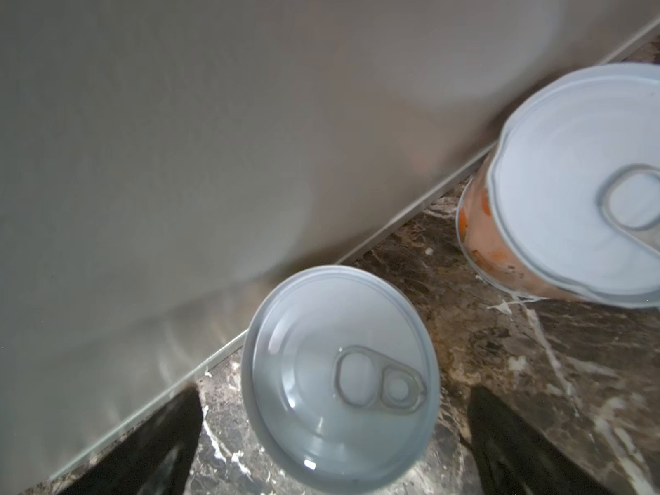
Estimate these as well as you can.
If you measured from the camera, would point (611, 177) or point (398, 259) be closer?
Answer:
In the comparison between point (611, 177) and point (398, 259), the closer to the camera is point (611, 177).
Is the pink-orange can located at (606, 180) more than 16 cm from where the picture was taken?
Answer:
No
Given point (389, 328) and point (515, 325), return the one farther from the camera.
Answer:
From the camera's viewpoint, the farther of point (389, 328) and point (515, 325) is point (515, 325).
Camera distance of the short can located at (340, 372)?
Answer:
The distance between the lens and the short can located at (340, 372) is 10.4 cm.
Order point (559, 147) and point (631, 470) by distance to the camera: which is closest?
Answer:
Comparing point (559, 147) with point (631, 470), the nearer to the camera is point (559, 147).
Give the 3D distance separating the short can located at (340, 372) and the pink-orange can located at (606, 180).
Answer:
Measured in 3D, the distance from the short can located at (340, 372) to the pink-orange can located at (606, 180) is 10.9 cm.
Camera-to-point (538, 226) range?
Answer:
The z-distance from the camera to point (538, 226) is 9.3 cm.
